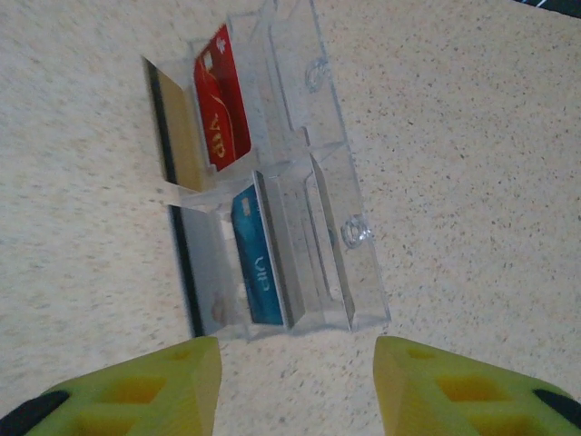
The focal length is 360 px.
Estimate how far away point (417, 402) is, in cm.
6.3
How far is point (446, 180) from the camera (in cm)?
32.0
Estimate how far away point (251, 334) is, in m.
0.264
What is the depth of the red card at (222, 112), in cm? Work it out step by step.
Physical size ≈ 8.3 cm
Opposite edges: (208, 42), (232, 162)
Size in pixels = sqrt((232 - 208)^2 + (162 - 42)^2) = 122 px
Depth = focal length * physical size / size in pixels = 360 * 8.3 / 122 = 24.5 cm
